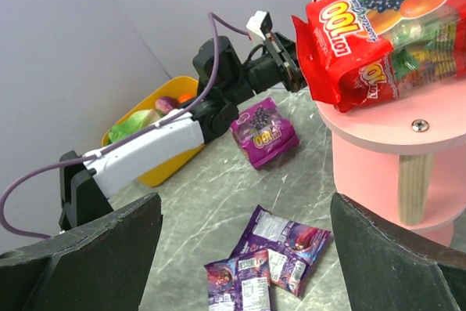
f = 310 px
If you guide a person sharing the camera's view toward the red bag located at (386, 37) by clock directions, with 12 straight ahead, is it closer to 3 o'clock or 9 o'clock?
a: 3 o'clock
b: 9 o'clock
a
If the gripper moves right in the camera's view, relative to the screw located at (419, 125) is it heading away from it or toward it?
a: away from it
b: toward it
b
